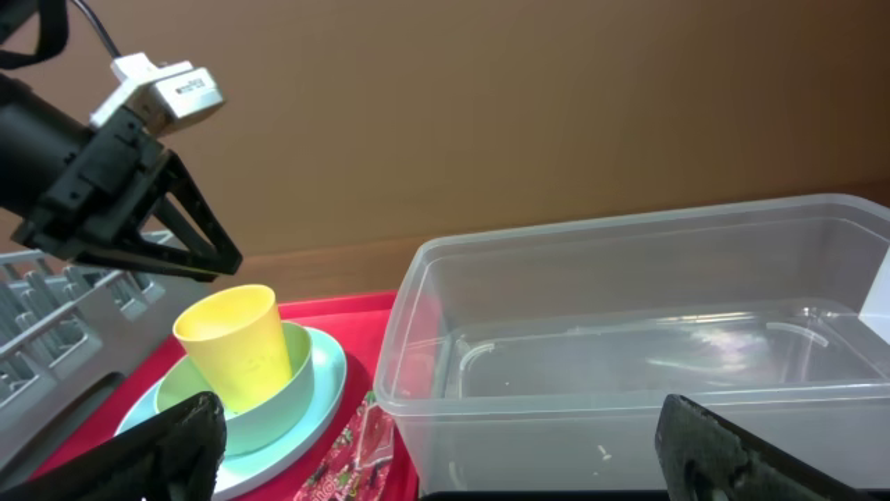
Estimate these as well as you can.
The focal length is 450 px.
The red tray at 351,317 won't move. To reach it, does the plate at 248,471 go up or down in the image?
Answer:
up
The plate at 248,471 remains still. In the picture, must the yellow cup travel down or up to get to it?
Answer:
down
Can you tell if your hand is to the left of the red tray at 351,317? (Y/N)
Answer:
N
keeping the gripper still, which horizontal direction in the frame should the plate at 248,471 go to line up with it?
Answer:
right
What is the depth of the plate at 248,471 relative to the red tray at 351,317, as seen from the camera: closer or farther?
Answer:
closer
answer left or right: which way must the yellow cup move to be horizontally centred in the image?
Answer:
right
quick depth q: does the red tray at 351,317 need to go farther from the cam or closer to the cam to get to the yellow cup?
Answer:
closer
